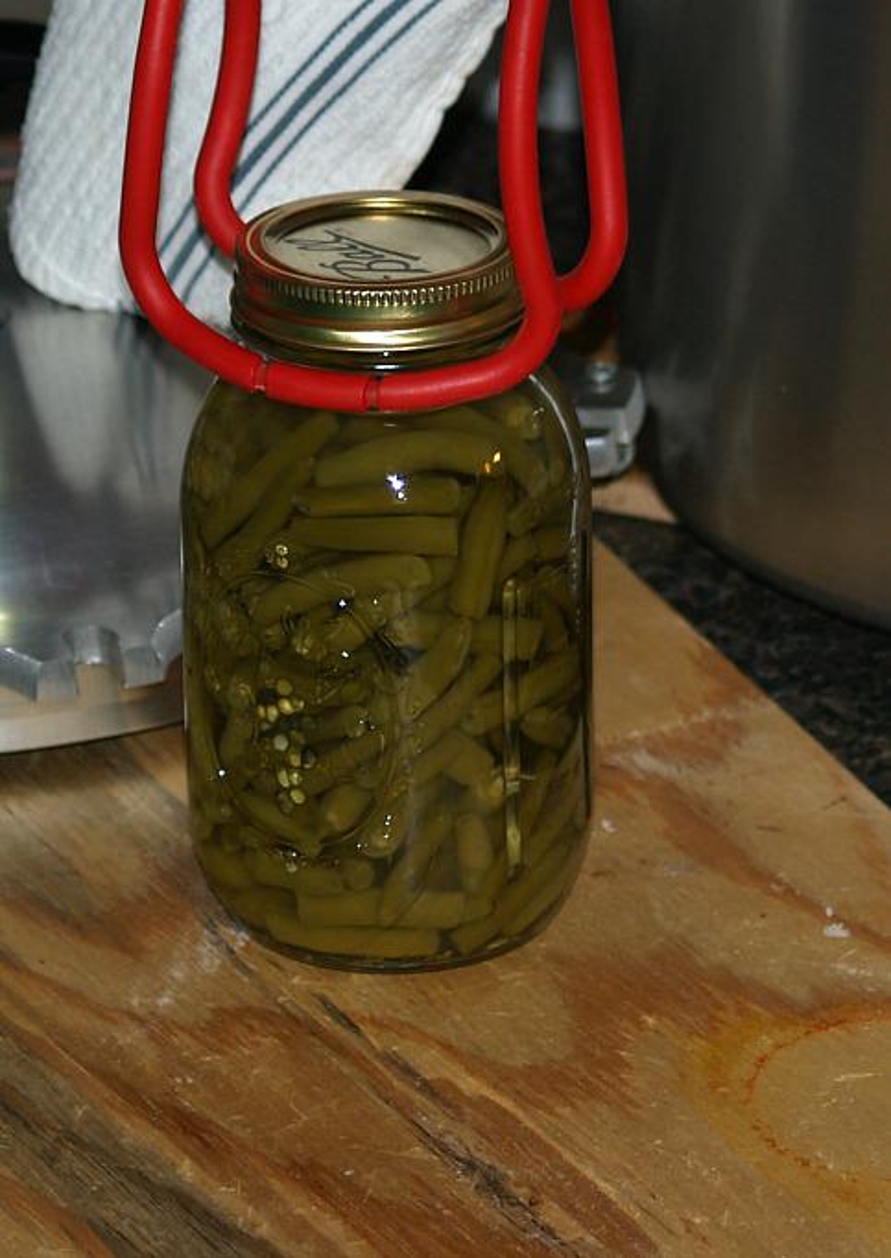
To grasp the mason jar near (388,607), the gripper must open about 0.099 m.
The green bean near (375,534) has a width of 0.008 m.
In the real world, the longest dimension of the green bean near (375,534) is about 0.044 m.
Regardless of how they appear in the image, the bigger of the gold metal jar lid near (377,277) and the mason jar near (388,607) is the mason jar.
